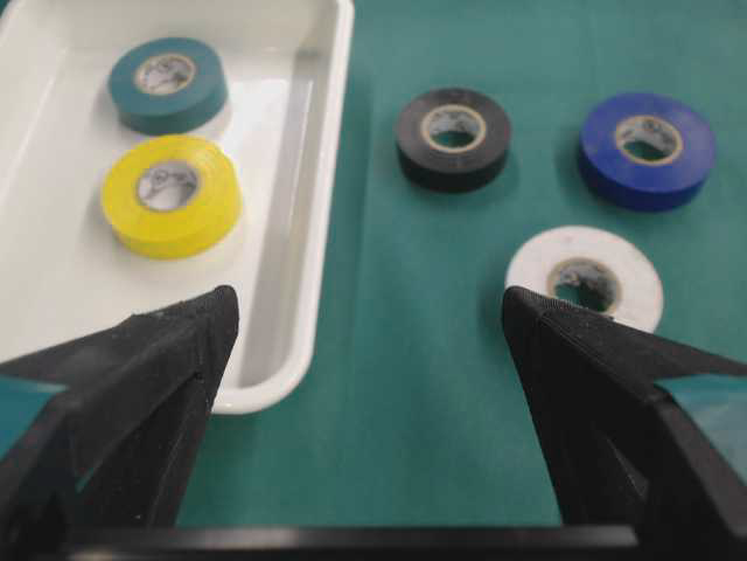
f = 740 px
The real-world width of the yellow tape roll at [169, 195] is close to 0.07 m.
